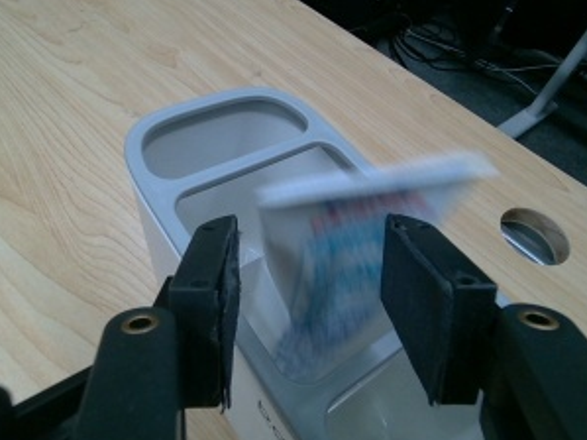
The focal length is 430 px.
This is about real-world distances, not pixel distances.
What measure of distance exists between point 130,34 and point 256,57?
0.384 feet

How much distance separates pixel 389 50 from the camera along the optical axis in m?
1.847

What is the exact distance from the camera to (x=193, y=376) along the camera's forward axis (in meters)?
0.073

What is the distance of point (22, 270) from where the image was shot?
23.2 cm

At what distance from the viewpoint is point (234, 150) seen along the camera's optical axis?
184 mm

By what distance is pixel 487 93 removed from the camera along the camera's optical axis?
1771mm

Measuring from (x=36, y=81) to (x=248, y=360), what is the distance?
1.076 feet

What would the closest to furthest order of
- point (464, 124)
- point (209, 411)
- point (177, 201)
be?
1. point (177, 201)
2. point (209, 411)
3. point (464, 124)

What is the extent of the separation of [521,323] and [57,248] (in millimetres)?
248

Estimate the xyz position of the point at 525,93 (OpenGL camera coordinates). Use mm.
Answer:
(965, 529, -1808)

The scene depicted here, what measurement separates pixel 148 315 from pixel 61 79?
0.334 m

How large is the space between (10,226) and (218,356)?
0.234 m

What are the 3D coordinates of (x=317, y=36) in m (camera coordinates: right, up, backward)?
(0.024, 0.186, -0.431)

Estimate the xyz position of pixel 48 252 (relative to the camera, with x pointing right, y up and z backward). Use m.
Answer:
(-0.142, -0.019, -0.241)

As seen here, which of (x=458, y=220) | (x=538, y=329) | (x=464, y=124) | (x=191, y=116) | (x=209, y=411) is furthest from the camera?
(x=464, y=124)

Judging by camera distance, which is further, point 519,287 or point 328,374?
point 519,287

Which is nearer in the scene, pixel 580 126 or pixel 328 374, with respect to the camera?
pixel 328 374

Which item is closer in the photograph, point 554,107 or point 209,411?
point 209,411

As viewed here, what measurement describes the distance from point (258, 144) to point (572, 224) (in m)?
0.270

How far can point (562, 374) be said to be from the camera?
0.057 metres

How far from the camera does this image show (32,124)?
298 mm

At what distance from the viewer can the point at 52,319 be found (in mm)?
219

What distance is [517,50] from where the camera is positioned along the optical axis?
1.986m
